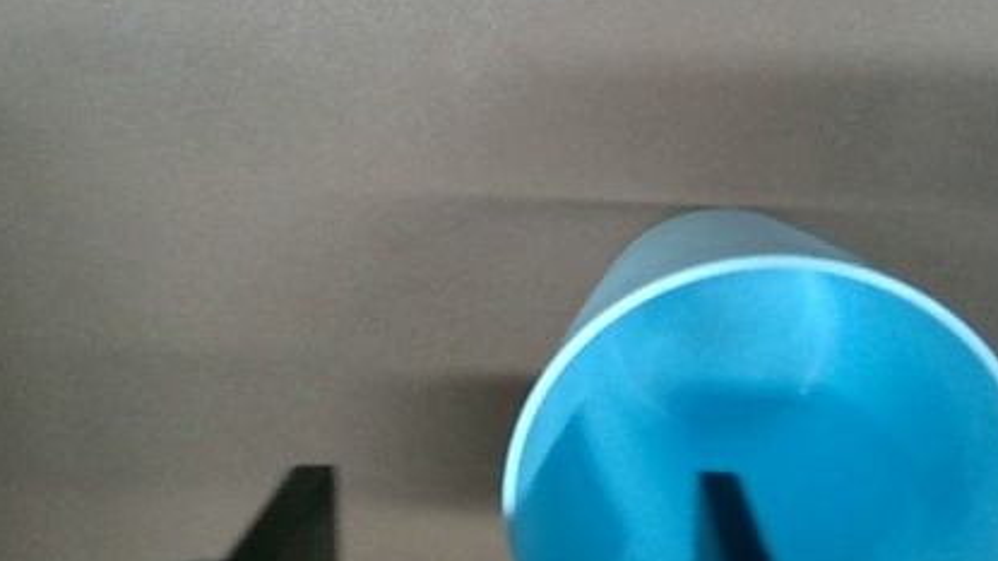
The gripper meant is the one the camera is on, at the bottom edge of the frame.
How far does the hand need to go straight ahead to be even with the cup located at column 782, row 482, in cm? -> approx. 3.3 cm
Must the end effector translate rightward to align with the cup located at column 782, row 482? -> yes
